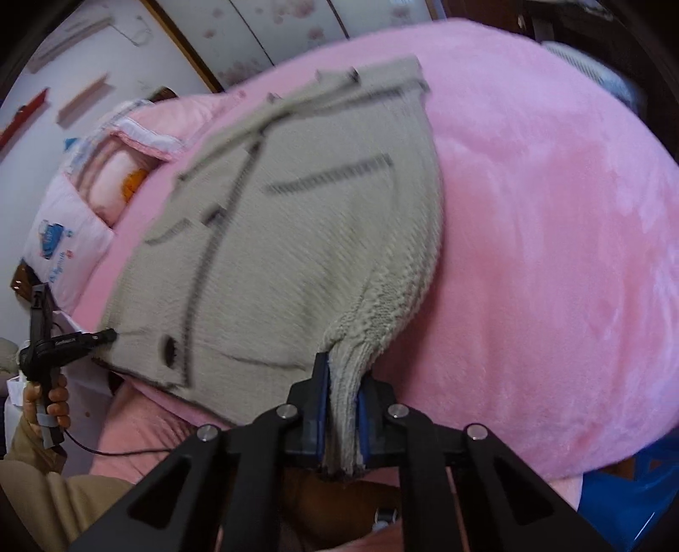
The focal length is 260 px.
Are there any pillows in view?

Yes, there are.

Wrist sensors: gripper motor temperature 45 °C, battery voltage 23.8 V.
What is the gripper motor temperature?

The gripper motor temperature is 45 °C.

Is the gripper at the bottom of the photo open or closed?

The gripper is closed on part of the fabric.

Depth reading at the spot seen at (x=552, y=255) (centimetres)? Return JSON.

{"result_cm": 11.2}

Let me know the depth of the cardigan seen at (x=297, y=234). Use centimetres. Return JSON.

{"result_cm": 18.8}

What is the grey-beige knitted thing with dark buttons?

It is a cardigan.

